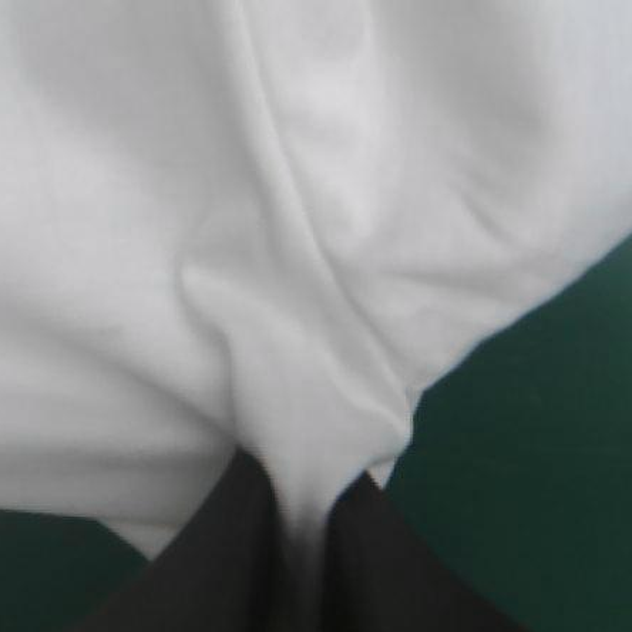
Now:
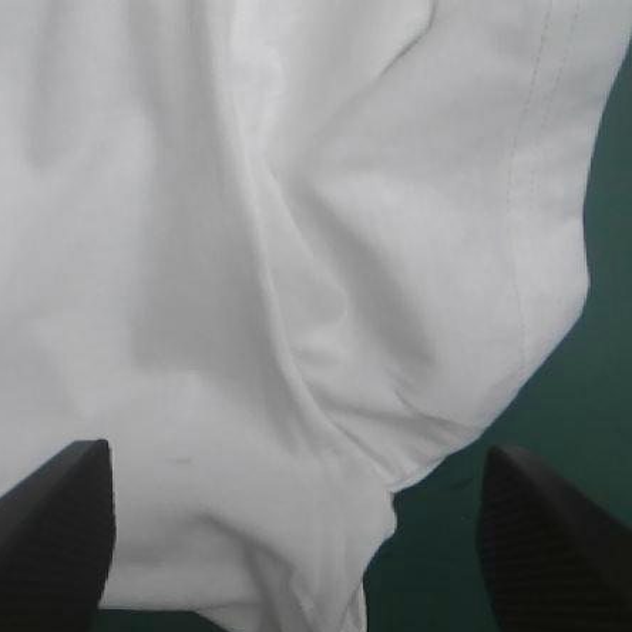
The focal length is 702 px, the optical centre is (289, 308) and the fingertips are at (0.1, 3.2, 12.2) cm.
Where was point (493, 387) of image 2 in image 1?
out of view
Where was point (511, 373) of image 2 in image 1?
out of view
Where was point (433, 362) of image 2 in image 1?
[546, 132]
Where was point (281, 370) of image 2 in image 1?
[254, 155]
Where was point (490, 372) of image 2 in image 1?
out of view
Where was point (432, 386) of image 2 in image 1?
[534, 183]
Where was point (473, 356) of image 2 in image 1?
[623, 119]
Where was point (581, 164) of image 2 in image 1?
out of view
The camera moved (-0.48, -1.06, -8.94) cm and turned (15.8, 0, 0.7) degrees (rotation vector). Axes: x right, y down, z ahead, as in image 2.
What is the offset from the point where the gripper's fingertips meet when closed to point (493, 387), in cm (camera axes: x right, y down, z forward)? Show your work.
In image 1: out of view, so can't triangulate
Depth by eye ≈ 19.8 cm
Right of the camera = (x - centre x) * depth / focal length = (493 - 289) * 19.8 / 702 = 5.8 cm
Down from the camera = (y - centre y) * depth / focal length = (387 - 308) * 19.8 / 702 = 2.2 cm
From the fingertips = (right, down, depth) - fingertips = (5.8, 2.2, 19.8) - (0.1, 3.2, 12.2) = (5.7, -1.0, 7.6) cm
Between the fingers? no
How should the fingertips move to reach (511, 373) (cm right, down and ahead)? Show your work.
In image 1: out of view, so can't triangulate
Depth by eye ≈ 19.9 cm
Right of the camera = (x - centre x) * depth / focal length = (511 - 289) * 19.9 / 702 = 6.3 cm
Down from the camera = (y - centre y) * depth / focal length = (373 - 308) * 19.9 / 702 = 1.8 cm
From the fingertips = (right, down, depth) - fingertips = (6.3, 1.8, 19.9) - (0.1, 3.2, 12.2) = (6.2, -1.4, 7.7) cm
Between the fingers? no
